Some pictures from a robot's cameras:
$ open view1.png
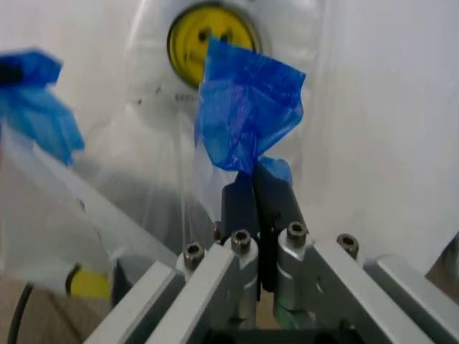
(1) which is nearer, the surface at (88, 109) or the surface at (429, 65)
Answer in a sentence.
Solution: The surface at (429, 65) is nearer.
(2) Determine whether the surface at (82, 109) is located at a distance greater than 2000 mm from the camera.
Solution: No
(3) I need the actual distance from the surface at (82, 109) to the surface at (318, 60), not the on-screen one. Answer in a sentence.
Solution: It comes to 620 mm.
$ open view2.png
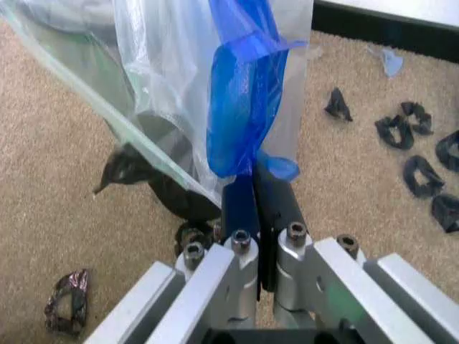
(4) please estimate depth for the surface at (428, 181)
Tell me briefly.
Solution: Depth: 371 mm.
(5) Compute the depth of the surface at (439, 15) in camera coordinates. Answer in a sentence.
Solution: The surface at (439, 15) sits about 428 mm away.
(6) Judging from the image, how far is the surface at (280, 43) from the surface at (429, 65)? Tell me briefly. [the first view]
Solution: About 229 mm.
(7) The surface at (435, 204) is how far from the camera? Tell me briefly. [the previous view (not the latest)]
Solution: 450 mm.
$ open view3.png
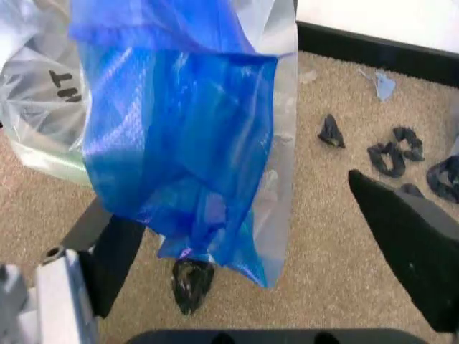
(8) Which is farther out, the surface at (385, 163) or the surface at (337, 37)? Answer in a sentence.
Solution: The more distant is the surface at (337, 37).
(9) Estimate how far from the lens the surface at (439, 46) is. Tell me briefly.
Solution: 435 mm from the camera.
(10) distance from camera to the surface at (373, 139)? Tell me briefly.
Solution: Close to 433 mm.
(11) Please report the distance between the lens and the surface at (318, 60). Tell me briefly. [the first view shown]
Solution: Approximately 379 mm.
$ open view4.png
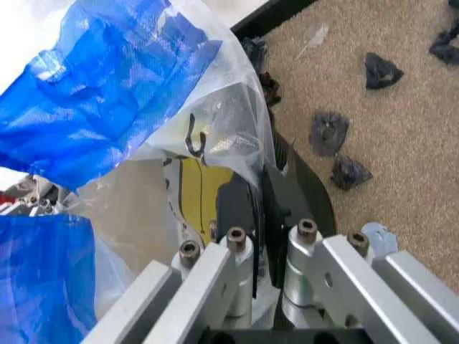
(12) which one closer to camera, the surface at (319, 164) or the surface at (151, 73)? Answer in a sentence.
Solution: The surface at (151, 73) is the nearer one.
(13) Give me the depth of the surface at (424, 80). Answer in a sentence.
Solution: It's 342 mm away.
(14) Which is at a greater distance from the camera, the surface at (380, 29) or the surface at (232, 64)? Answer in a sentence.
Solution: The surface at (380, 29) is the farther one.
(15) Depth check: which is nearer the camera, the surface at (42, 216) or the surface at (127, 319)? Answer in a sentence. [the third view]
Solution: The surface at (127, 319) is nearer.
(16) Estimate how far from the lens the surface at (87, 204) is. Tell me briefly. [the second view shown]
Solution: About 379 mm from the camera.
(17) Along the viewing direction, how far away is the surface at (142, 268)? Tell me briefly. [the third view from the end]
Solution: Estimated at 336 mm.
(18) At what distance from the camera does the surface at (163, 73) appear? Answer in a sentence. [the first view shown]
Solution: It's roughly 425 mm from the lens.
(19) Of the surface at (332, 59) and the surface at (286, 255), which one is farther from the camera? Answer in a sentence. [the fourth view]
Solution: The surface at (332, 59) is deeper.
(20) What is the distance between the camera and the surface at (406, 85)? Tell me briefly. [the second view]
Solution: About 447 mm.
